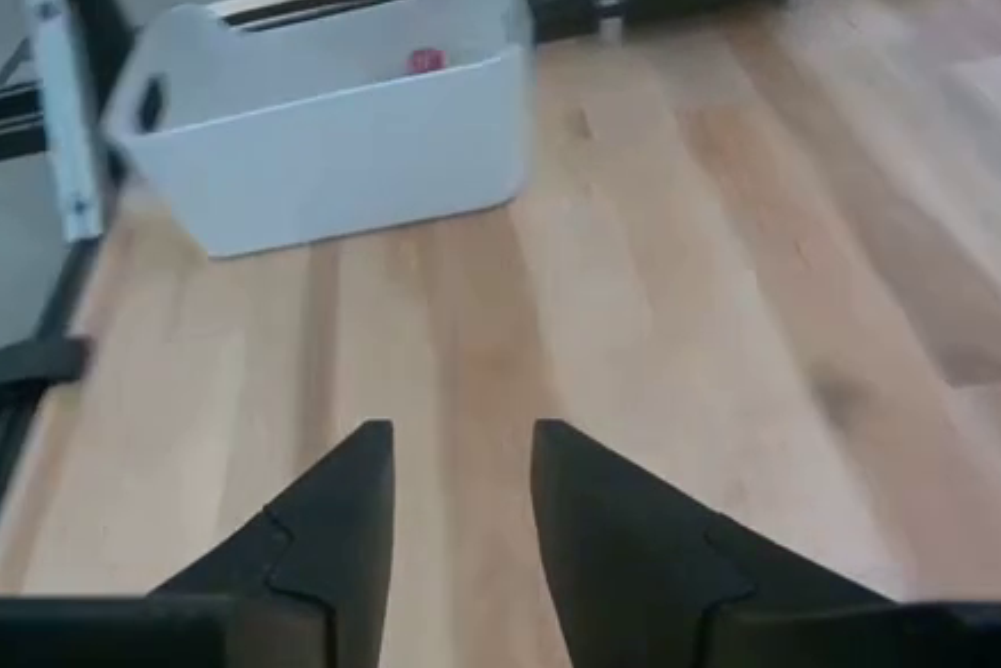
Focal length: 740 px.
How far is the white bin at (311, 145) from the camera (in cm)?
32.3
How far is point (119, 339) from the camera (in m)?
0.362
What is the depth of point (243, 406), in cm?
31.7
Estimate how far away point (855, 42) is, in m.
0.392
